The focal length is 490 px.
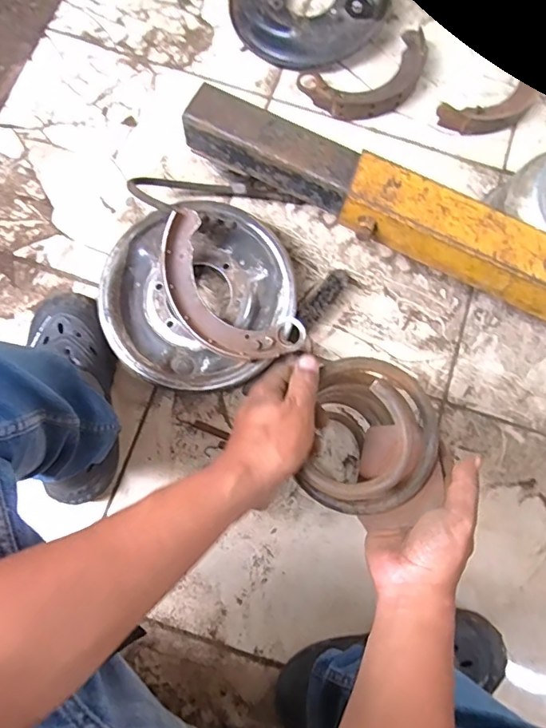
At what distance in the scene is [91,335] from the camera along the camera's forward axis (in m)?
0.667

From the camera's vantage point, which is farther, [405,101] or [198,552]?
[405,101]

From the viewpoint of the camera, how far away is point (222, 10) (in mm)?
833

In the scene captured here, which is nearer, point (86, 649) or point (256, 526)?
point (86, 649)

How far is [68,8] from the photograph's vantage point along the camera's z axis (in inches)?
32.86

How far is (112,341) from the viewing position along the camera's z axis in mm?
671

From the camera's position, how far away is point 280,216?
76.5 centimetres

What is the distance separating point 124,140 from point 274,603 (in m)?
0.731

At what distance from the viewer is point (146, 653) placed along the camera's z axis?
24.60 inches

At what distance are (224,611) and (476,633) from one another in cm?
31.4

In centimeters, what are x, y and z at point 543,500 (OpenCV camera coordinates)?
(37.9, 19.2, 69.0)

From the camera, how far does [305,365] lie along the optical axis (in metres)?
0.408

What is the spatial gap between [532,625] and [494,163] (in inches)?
26.98

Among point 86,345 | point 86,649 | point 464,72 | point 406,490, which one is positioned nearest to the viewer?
point 86,649

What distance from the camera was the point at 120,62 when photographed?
820 mm

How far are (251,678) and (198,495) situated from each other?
43.6 cm

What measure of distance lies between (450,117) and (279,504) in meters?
0.659

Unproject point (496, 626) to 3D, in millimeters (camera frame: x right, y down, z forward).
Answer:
(289, 340, 637)

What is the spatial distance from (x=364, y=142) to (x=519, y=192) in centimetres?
26.4

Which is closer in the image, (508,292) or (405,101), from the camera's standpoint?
(508,292)

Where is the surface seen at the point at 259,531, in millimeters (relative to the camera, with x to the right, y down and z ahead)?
(-19, 226, 665)

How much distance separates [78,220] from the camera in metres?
0.759

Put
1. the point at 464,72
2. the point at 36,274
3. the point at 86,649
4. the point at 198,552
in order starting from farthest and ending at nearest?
the point at 464,72, the point at 36,274, the point at 198,552, the point at 86,649
